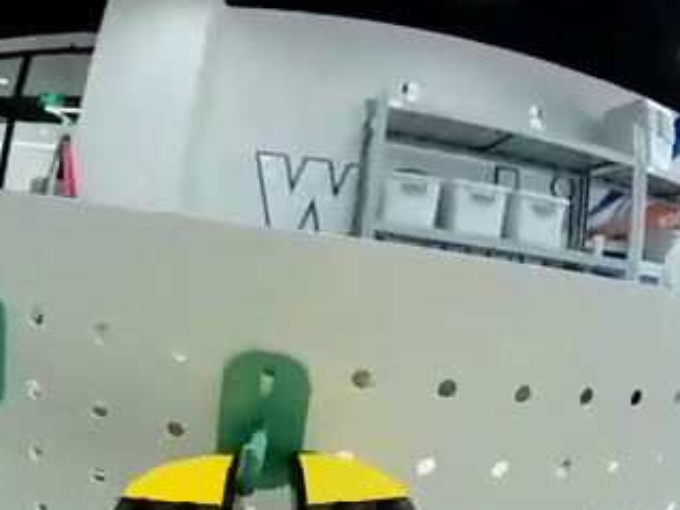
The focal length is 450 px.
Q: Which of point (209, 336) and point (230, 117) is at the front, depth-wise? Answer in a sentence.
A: Depth-wise, of point (209, 336) and point (230, 117), the nearer is point (209, 336).
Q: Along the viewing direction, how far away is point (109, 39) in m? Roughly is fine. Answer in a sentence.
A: The range from the camera to point (109, 39) is 2.2 m.
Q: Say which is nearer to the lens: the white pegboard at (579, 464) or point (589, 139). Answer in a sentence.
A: Measured from the camera, the closer of the white pegboard at (579, 464) and point (589, 139) is the white pegboard at (579, 464).
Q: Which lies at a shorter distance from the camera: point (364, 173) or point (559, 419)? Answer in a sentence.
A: Of point (364, 173) and point (559, 419), the shallower in depth is point (559, 419).
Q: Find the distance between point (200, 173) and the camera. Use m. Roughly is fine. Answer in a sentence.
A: Point (200, 173) appears at a camera distance of 2.5 m.
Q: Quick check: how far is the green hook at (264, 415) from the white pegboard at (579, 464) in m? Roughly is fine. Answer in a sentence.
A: Measured in 3D, the distance from the green hook at (264, 415) to the white pegboard at (579, 464) is 0.1 m.
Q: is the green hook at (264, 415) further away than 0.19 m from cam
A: no
